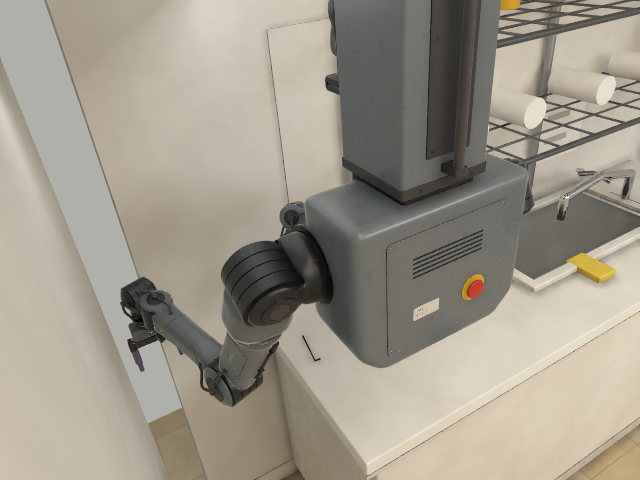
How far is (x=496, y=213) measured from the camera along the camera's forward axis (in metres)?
0.755

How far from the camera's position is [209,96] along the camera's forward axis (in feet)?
4.405

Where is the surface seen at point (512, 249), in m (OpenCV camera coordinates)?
(0.315, 0.016, 0.820)

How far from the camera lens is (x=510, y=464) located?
176.7 cm

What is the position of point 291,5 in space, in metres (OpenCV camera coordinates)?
(-0.077, -0.630, 1.347)

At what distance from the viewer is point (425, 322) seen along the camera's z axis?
78.4 centimetres

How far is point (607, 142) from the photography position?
237.0 centimetres

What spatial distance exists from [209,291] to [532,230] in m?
1.310

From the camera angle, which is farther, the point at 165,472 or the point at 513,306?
the point at 165,472

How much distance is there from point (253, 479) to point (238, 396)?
139.2cm

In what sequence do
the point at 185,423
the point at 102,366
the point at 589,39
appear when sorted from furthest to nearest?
1. the point at 185,423
2. the point at 589,39
3. the point at 102,366

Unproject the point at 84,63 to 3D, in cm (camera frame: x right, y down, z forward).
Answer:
(-54.7, -41.0, 116.4)

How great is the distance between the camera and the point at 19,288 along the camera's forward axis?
1.181ft

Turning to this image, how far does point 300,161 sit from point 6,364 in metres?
1.352

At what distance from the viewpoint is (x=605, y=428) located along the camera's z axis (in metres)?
2.120

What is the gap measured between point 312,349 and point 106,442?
1084 mm

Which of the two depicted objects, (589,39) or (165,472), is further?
(589,39)

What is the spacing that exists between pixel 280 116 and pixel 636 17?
165.1 centimetres

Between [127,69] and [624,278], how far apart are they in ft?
5.601

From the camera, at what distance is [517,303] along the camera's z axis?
1.682 meters

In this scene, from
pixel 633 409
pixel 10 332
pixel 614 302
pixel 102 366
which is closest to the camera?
pixel 10 332

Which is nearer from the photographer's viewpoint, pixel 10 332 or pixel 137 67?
pixel 10 332

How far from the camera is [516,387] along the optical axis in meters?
1.457
